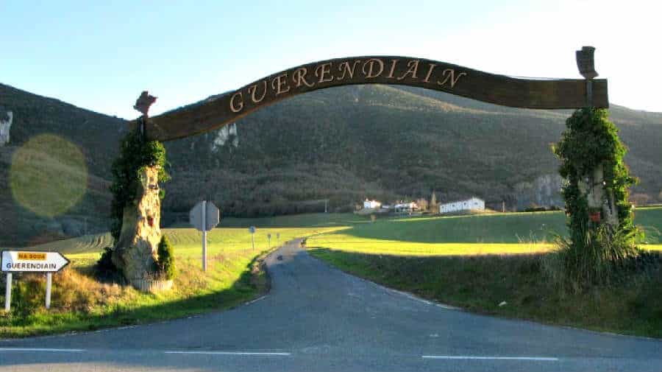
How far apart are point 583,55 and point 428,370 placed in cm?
838

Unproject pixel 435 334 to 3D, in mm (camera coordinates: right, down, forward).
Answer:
(1634, 2333, 9500)

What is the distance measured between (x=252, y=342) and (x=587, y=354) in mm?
4632

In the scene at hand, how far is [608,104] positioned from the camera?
1234 centimetres

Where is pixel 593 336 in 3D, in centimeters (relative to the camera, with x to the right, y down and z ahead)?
(395, 226, 911)

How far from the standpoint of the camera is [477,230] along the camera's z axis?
4834 cm

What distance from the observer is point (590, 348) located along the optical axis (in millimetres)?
8172

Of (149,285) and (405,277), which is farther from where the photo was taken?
(405,277)

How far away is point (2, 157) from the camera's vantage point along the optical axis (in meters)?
72.3

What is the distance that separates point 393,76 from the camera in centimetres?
1317

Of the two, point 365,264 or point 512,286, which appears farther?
point 365,264

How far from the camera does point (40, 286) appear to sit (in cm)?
1155

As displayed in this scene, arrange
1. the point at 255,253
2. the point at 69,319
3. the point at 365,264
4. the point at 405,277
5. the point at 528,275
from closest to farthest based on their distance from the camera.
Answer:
the point at 69,319 < the point at 528,275 < the point at 405,277 < the point at 365,264 < the point at 255,253

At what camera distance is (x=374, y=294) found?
16.5 meters

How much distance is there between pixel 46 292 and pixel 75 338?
2085 millimetres

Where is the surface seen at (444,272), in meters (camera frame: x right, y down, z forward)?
(3.10, 2.37, 16.53)

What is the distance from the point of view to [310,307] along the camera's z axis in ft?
45.1

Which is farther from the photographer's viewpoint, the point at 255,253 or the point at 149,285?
the point at 255,253

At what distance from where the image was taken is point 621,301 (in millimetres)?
10328

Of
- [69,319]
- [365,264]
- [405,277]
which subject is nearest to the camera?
[69,319]

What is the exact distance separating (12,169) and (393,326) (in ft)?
234

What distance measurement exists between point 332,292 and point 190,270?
4049 mm

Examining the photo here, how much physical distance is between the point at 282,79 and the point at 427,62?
3238 millimetres
